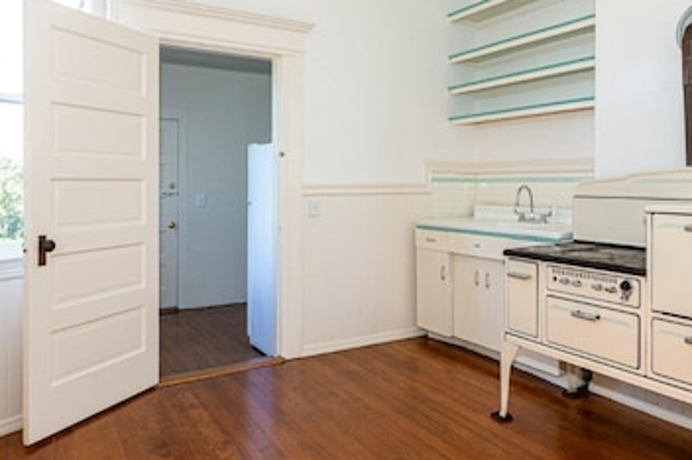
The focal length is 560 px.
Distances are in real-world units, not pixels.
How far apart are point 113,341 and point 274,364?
3.51 feet

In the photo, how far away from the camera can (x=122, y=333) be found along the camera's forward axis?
3.32m

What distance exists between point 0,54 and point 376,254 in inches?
103

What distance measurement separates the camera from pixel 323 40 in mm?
3977

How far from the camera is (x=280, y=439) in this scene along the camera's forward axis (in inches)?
111

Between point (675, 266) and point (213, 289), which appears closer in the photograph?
point (675, 266)

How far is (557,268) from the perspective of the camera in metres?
2.52

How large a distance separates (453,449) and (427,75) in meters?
2.90

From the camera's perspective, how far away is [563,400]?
3122 millimetres

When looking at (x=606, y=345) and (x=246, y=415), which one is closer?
(x=606, y=345)

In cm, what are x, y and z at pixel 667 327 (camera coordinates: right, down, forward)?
(125, 38, 206)

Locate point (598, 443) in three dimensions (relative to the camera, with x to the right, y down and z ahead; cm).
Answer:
(121, 101, 260)

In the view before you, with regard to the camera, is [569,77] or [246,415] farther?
[569,77]

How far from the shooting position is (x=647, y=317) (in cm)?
213

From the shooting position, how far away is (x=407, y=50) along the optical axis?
4.31 meters

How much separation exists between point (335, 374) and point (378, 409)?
62 cm

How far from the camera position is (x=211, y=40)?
355cm

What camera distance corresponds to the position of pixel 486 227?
3.80 m

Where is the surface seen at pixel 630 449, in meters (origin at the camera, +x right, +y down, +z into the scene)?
(1.33, 1.01, 2.53)

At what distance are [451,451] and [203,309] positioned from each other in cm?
379

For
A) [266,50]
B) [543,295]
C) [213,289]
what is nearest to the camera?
[543,295]

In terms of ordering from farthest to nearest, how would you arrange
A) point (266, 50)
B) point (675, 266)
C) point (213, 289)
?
point (213, 289) → point (266, 50) → point (675, 266)

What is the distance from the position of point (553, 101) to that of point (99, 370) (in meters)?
3.35
